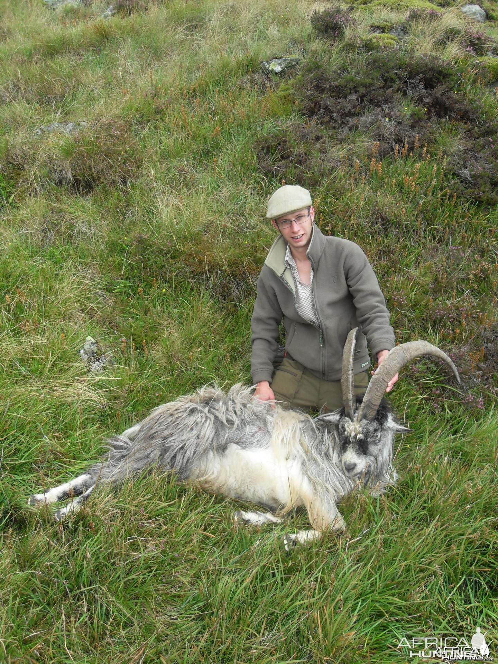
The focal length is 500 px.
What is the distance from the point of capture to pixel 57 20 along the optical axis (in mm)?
9406

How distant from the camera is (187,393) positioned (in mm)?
4148

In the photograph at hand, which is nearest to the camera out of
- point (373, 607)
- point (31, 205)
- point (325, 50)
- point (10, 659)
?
point (10, 659)

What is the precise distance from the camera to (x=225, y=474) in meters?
3.52

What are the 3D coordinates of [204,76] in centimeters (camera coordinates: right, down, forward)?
(-62, -357, 699)

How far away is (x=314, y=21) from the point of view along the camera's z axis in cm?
751

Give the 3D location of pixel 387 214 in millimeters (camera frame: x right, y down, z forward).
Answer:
(1440, -1221, 5207)

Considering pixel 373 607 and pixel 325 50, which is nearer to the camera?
pixel 373 607

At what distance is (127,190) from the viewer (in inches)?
224

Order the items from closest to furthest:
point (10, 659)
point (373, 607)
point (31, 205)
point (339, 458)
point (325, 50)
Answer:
point (10, 659)
point (373, 607)
point (339, 458)
point (31, 205)
point (325, 50)

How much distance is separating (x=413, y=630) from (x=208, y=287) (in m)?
3.35

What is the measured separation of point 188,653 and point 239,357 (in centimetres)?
257

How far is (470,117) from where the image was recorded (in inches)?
241

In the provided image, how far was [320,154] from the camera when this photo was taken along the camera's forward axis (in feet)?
18.8

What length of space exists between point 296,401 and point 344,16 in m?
6.44

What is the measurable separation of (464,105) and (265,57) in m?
2.90

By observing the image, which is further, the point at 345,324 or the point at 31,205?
the point at 31,205

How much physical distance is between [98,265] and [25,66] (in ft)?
15.6

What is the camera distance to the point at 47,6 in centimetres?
1041

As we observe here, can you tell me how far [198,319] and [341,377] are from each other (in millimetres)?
1453

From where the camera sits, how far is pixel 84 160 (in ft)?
19.0

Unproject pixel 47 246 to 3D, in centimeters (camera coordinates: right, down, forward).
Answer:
(-208, -88, 515)

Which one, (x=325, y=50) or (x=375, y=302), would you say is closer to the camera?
(x=375, y=302)
